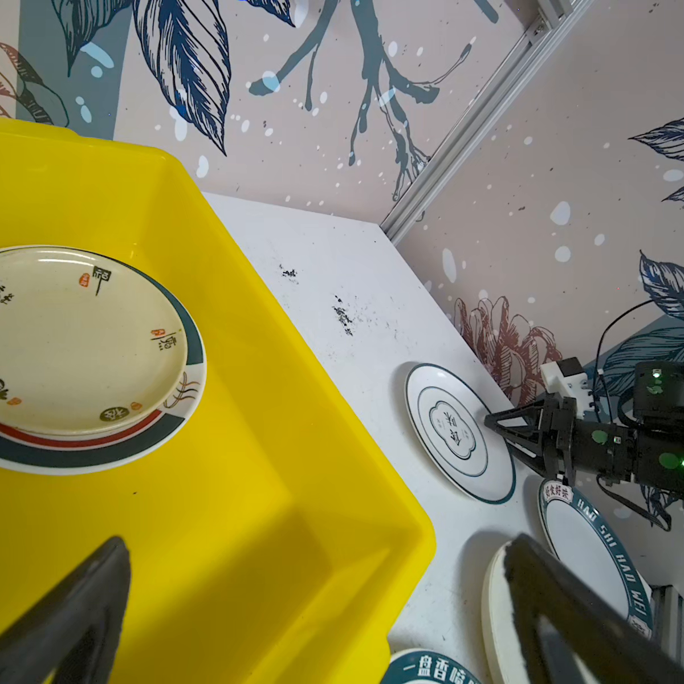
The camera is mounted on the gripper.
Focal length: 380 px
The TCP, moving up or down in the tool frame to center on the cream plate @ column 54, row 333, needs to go 35 millimetres down.
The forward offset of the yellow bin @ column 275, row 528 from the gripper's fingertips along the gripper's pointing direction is 135 millimetres.
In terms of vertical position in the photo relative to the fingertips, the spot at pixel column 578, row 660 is further down.
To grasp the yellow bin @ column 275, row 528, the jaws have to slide left.
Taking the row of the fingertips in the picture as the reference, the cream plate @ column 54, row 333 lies above it.
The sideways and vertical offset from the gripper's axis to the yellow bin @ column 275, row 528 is 28 millimetres left and 163 millimetres down.
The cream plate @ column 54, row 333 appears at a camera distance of 274 millimetres.
